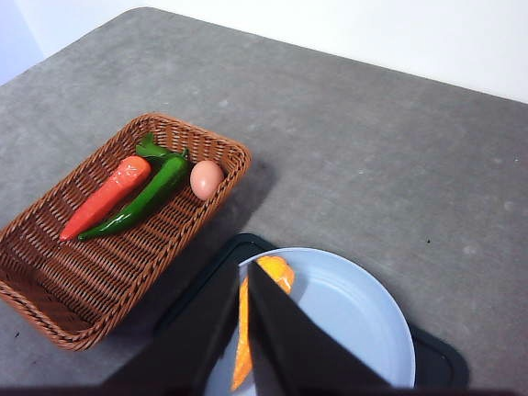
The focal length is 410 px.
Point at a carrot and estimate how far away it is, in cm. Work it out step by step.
Position in the image: (106, 198)
Edge pixels: (62, 241), (144, 159)
Size in pixels = √((144 - 62)² + (241 - 159)²) = 116 px
True size ≈ 13.9 cm
Depth = focal length · true size / size in pixels = 410 · 13.9 / 116 = 49.1 cm
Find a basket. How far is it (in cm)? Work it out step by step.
Position in the image: (51, 296)
Edge pixels: (23, 316), (195, 126)
Size in pixels = √((195 - 23)² + (316 - 126)²) = 256 px
True size ≈ 29.5 cm
Depth = focal length · true size / size in pixels = 410 · 29.5 / 256 = 47.2 cm
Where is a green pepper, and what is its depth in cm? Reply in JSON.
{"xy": [143, 198], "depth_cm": 50.8}
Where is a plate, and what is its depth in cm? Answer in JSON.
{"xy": [344, 314], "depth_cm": 40.9}
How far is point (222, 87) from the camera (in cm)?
72.2
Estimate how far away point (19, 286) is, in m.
0.436
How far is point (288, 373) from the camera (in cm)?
6.7
